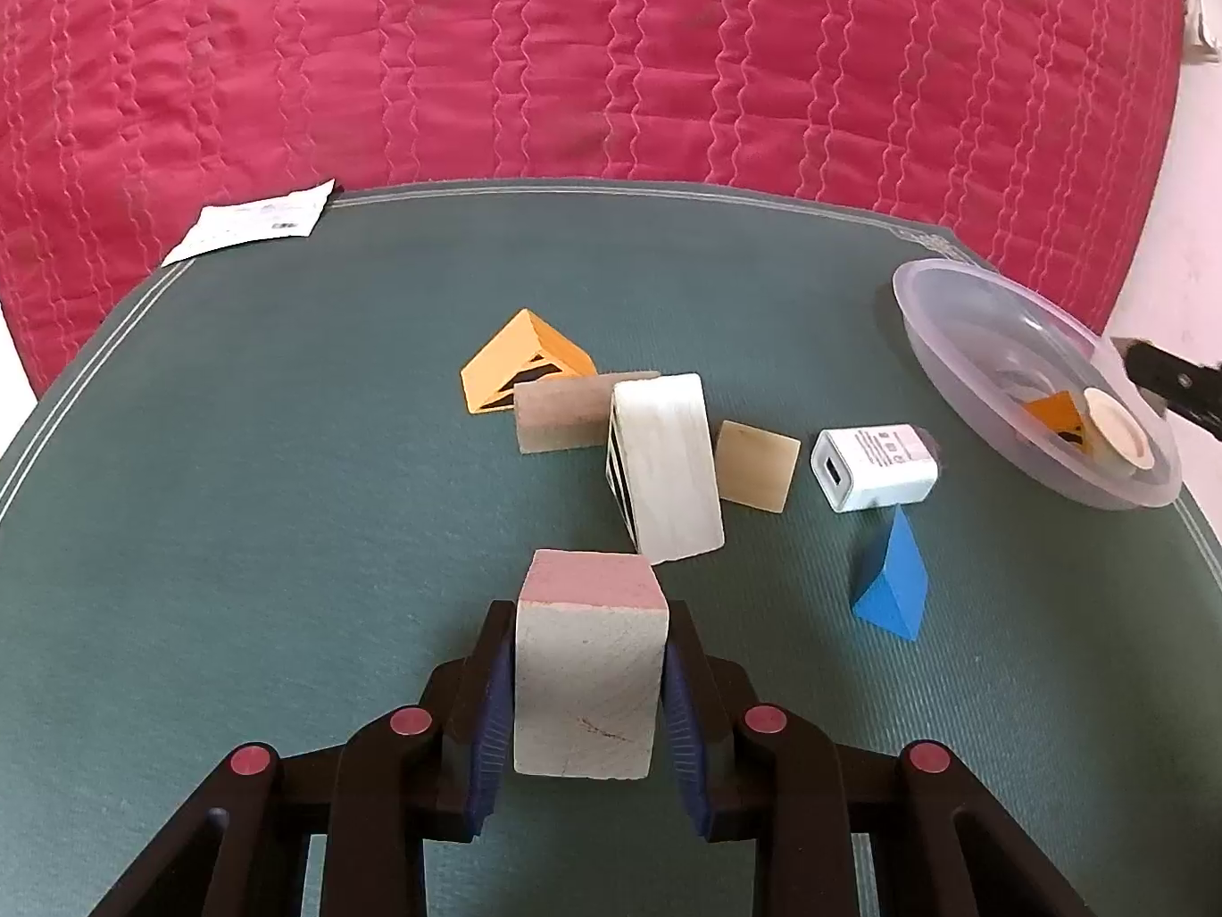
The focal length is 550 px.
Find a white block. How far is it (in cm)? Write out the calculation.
Pixel: (657, 454)
Edges: (647, 380), (673, 559)
Apparent size = √((673 − 647)² + (559 − 380)²) = 181 px
True size ≈ 5.7 cm
Depth = focal length × true size ÷ apparent size = 550 × 5.7 ÷ 181 = 17.3 cm
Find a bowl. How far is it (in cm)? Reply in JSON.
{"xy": [993, 345], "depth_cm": 29.4}
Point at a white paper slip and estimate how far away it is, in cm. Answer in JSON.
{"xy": [289, 213], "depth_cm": 37.1}
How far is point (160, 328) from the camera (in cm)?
26.5
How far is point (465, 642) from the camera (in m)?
0.15
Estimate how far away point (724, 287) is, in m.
0.31
